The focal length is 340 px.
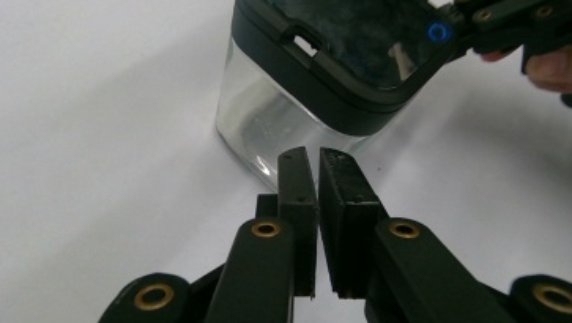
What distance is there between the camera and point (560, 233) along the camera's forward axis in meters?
0.215

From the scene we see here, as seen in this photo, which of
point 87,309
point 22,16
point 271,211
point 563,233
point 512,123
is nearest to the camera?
point 271,211

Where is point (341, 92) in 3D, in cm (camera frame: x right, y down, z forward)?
(1.8, -2.3, 11.3)

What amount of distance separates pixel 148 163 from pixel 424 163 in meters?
0.161

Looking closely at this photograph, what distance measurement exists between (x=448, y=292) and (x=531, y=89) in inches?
12.00

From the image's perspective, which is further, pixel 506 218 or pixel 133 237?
pixel 506 218

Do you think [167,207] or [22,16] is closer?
[167,207]

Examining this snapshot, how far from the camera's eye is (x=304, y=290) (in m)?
0.079

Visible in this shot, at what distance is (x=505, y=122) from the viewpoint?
0.257 meters

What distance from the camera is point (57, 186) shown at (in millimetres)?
148

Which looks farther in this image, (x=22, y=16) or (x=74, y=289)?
(x=22, y=16)

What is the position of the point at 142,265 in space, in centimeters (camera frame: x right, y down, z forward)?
(-6.1, 4.4, 14.2)

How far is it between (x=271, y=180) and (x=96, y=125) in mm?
92

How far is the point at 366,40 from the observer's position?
122 millimetres

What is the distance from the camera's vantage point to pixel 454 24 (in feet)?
0.537

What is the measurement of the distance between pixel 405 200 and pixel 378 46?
103 millimetres

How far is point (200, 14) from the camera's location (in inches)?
9.02

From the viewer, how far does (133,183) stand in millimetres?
158

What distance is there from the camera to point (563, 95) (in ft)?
0.709

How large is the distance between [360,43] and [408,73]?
2.0 cm

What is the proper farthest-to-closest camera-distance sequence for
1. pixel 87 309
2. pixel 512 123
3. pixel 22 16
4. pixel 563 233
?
pixel 512 123 → pixel 563 233 → pixel 22 16 → pixel 87 309

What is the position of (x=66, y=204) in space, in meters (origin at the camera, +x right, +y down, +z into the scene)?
(-0.096, 0.019, 0.146)

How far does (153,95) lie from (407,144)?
0.509 feet
